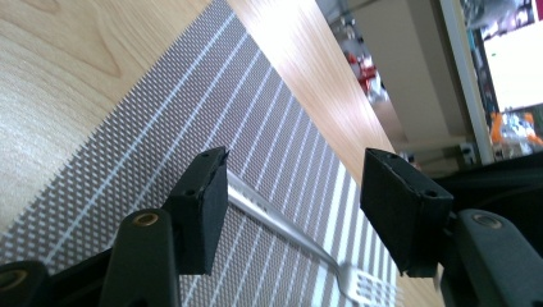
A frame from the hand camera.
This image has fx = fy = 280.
Q: What's the camera's distance to the spot at pixel (154, 204)?
A: about 10.5 cm
Q: Please report the distance between the lens and the spot at pixel (133, 67).
A: about 10.8 cm
Q: Does the spot at pixel (448, 56) appear closer to the camera than the spot at pixel (62, 287) in this picture? (Y/N)
A: N
Q: Depth of the spot at pixel (62, 181) from the viewer?
A: about 8.4 cm
Q: What's the distance from my viewpoint to the spot at pixel (340, 146)?
A: about 24.0 cm
Q: Looking at this photo, what's the depth of the spot at pixel (264, 146)?
A: about 16.1 cm
